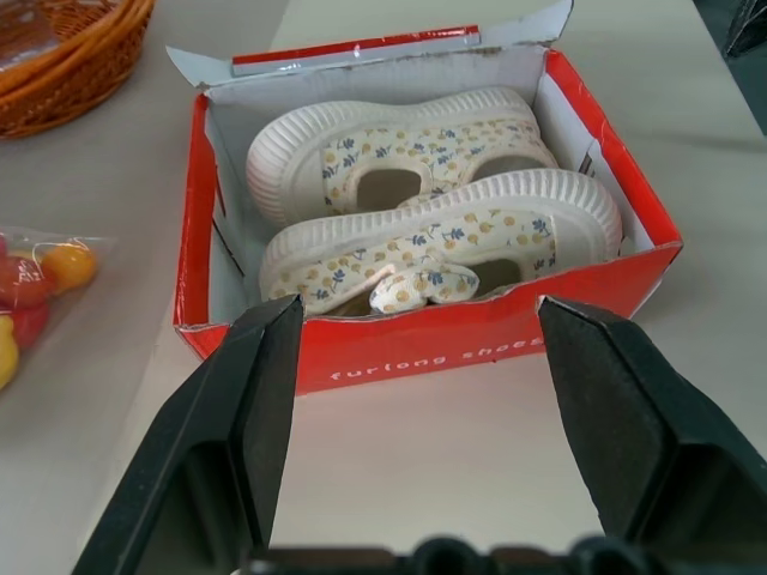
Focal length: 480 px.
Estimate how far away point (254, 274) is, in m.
0.257
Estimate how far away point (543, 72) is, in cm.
25.3
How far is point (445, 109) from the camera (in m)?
0.236
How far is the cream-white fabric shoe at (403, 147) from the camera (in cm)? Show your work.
Real span ≈ 14.7 cm
Edges: (247, 172), (538, 127)
Span in pixels = sqrt((538 - 247)^2 + (172 - 127)^2) = 294 px
Depth = focal length * real span / span in pixels = 480 * 14.7 / 294 = 24.0 cm
